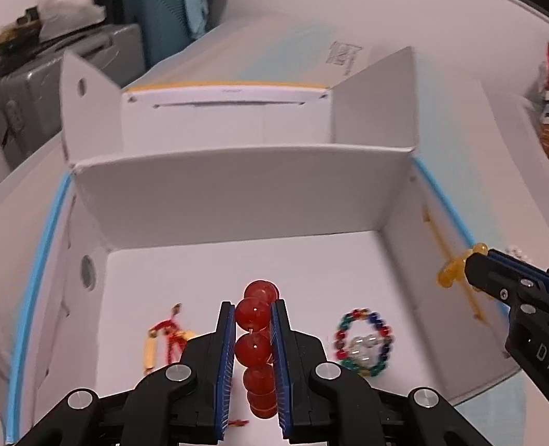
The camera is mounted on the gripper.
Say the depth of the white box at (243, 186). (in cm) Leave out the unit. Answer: 29.8
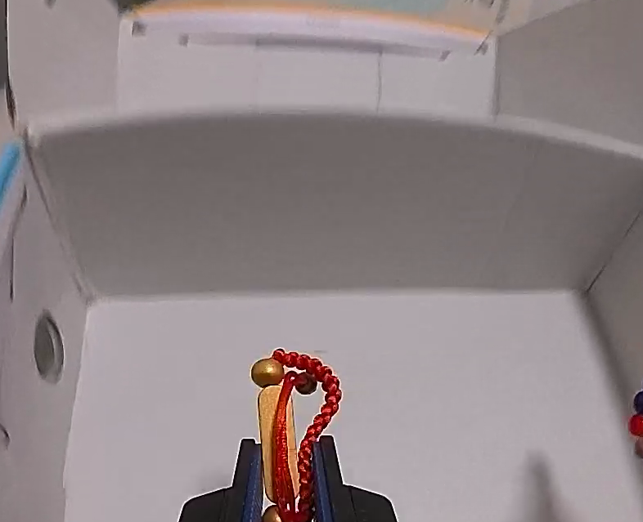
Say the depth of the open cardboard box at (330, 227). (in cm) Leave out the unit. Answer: 25.5
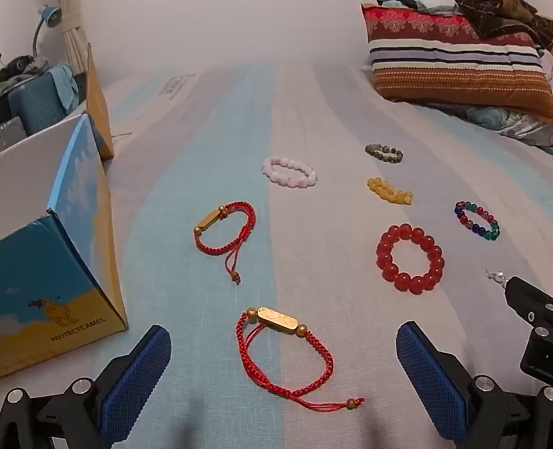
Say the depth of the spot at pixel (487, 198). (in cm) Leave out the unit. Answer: 32.4
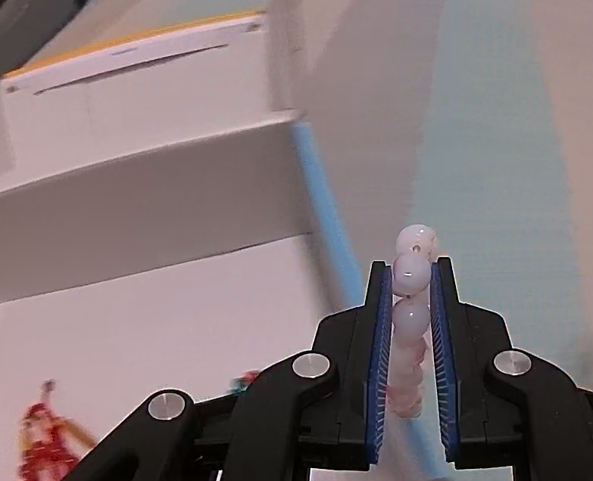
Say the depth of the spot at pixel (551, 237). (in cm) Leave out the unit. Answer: 34.9
